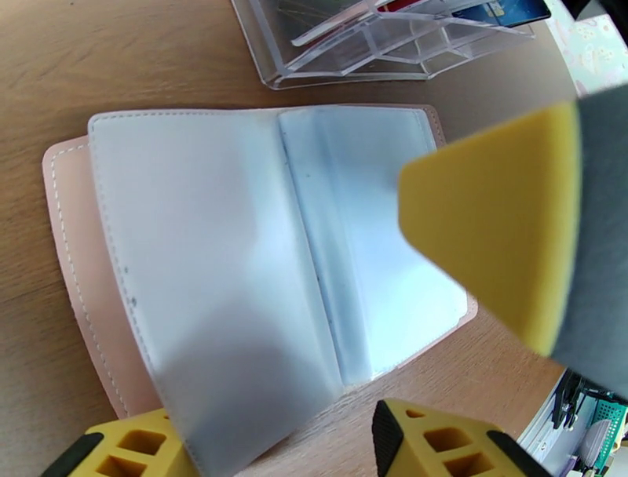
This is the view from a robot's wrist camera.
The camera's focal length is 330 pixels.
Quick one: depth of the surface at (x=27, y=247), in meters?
0.071 meters.
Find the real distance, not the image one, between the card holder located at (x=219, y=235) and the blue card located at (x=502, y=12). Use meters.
0.141 meters.
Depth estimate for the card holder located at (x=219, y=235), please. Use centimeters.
8.6 centimeters.
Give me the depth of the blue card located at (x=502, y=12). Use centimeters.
8.6 centimeters.
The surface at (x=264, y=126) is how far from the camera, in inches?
4.0 inches.
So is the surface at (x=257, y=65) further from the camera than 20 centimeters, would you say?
No.
